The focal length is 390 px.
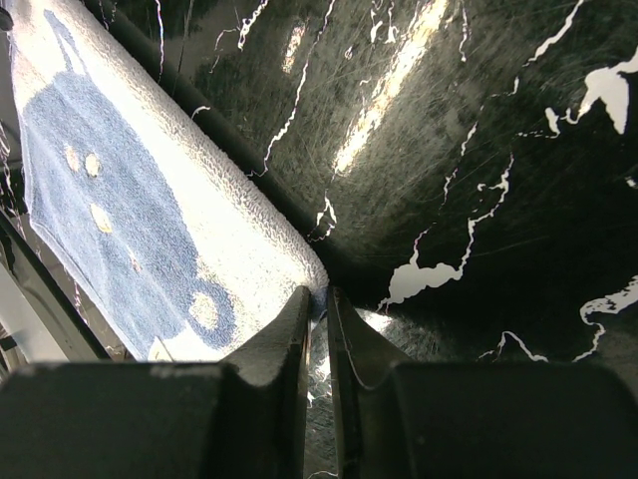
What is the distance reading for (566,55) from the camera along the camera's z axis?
3.18 inches

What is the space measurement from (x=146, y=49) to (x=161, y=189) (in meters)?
0.061

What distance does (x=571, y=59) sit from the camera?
0.081 meters

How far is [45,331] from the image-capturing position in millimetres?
560

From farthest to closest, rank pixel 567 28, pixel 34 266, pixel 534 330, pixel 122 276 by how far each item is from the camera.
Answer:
pixel 34 266 > pixel 122 276 > pixel 534 330 > pixel 567 28

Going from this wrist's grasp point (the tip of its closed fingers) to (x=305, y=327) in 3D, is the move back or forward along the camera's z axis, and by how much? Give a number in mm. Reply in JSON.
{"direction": "back", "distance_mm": 33}

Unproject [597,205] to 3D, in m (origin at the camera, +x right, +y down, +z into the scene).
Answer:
(0.062, -0.009, 0.088)

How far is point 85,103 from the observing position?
202 mm

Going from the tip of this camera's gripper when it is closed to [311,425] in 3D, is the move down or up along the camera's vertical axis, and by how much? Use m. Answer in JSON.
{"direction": "down", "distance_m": 0.075}

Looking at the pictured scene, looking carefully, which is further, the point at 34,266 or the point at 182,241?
the point at 34,266

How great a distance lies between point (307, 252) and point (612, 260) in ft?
0.302

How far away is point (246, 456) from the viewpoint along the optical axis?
5.2 cm

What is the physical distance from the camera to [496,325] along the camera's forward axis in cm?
11.5

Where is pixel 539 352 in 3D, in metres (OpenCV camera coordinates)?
(0.062, 0.031, 0.110)

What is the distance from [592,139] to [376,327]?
0.298 ft

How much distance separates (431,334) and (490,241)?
0.041 m

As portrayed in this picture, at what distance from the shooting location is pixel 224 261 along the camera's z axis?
175mm

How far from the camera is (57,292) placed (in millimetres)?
451

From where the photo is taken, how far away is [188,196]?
0.172 meters

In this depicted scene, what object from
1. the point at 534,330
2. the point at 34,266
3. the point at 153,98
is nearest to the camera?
the point at 534,330

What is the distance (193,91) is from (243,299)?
0.299 feet

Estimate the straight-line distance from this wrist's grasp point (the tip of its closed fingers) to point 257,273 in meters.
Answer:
0.029

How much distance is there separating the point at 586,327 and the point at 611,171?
1.60 inches

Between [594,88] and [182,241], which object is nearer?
[594,88]

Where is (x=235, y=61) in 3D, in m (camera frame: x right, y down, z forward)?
(-0.031, -0.065, 0.139)

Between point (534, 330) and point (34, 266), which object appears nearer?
point (534, 330)

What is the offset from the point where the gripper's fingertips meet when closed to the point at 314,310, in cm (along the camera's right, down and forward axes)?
(-0.1, 0.6, 0.1)
